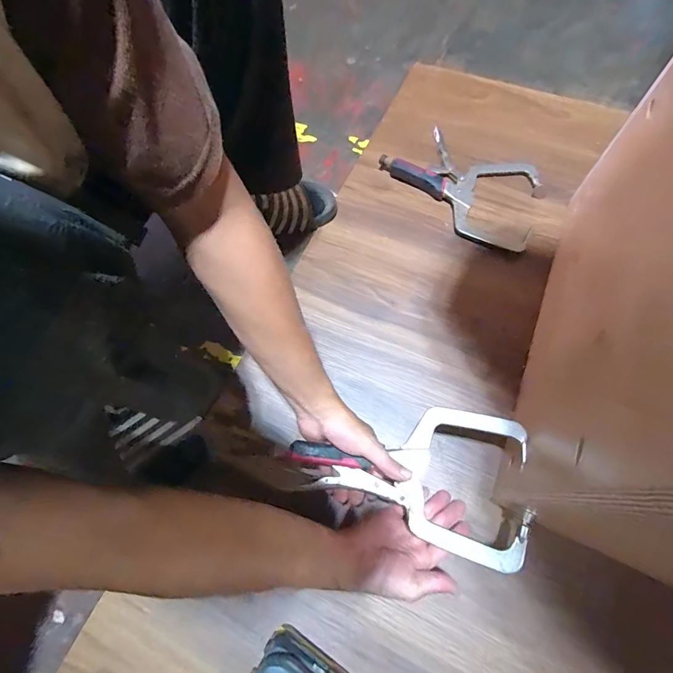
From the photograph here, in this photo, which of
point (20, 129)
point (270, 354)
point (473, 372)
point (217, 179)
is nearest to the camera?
point (20, 129)

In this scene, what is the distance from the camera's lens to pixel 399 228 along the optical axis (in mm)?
673

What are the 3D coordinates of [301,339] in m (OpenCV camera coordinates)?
(-0.036, 0.004, 0.386)

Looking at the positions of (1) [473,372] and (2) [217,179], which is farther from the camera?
(1) [473,372]

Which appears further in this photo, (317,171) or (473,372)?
(317,171)

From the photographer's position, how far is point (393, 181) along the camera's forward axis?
725 mm

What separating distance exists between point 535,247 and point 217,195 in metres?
0.53

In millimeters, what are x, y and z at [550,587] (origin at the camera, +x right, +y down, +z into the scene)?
(262, 306, 457)

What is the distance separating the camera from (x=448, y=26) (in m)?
0.96

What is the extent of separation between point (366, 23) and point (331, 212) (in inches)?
24.78

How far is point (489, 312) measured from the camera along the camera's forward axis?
0.60 metres

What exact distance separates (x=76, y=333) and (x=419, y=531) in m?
0.54

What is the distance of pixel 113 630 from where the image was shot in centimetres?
47.6

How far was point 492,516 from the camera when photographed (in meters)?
0.50

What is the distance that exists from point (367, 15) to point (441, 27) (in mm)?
193

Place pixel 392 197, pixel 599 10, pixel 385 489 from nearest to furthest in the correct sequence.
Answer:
pixel 385 489 → pixel 392 197 → pixel 599 10

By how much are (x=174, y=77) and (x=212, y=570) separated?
0.39m

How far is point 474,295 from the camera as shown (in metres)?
0.61

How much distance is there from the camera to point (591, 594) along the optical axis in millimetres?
455

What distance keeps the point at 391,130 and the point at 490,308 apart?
1.445 feet

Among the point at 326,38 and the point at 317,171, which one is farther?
the point at 326,38

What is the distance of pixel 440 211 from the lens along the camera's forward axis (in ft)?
2.24

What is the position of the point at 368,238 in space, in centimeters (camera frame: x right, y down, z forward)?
(5.7, -17.5, 66.8)
